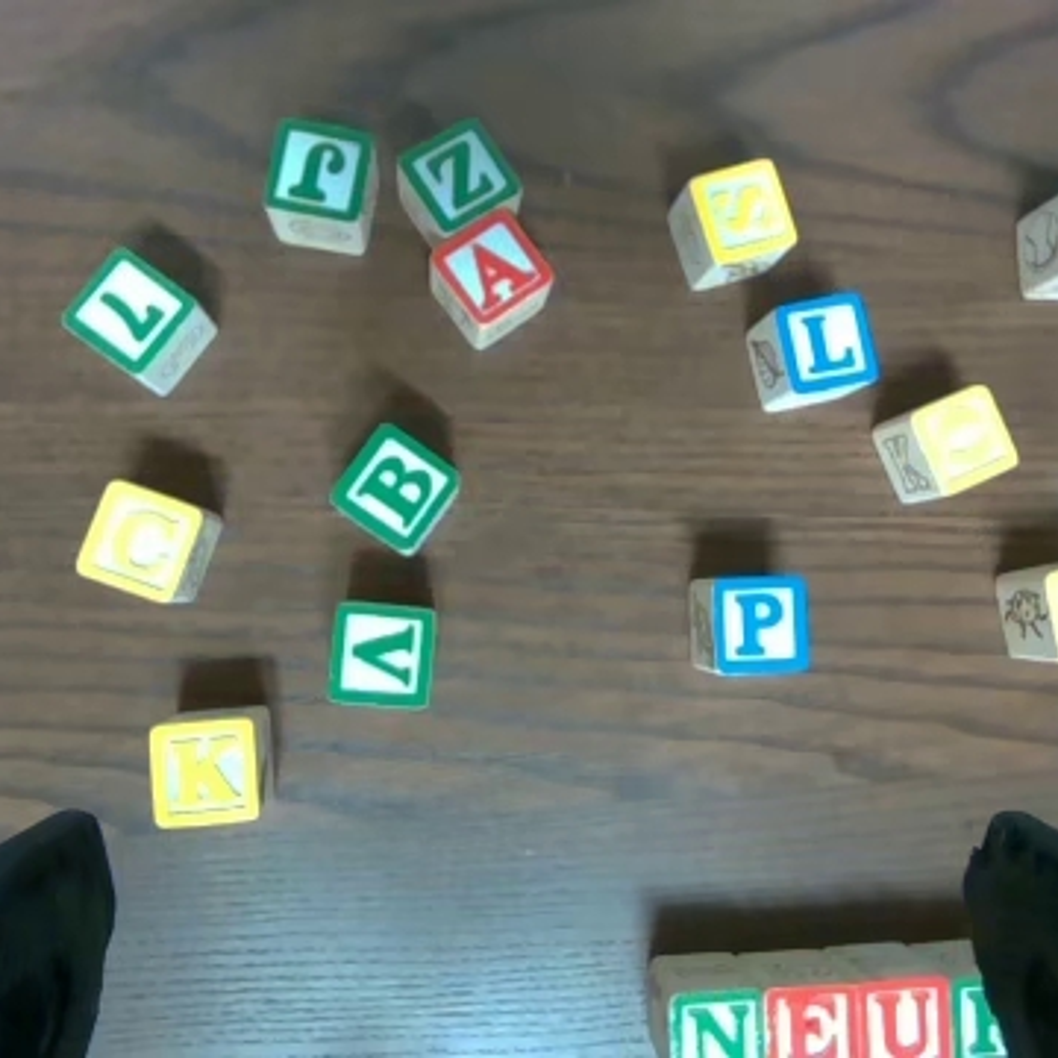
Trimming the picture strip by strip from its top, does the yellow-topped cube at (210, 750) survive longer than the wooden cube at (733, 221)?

Yes

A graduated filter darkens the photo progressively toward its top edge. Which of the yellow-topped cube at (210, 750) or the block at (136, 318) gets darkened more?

The block

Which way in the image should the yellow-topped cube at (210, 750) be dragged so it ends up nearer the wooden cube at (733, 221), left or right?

Right

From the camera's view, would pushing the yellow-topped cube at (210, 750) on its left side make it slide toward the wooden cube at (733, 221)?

Yes

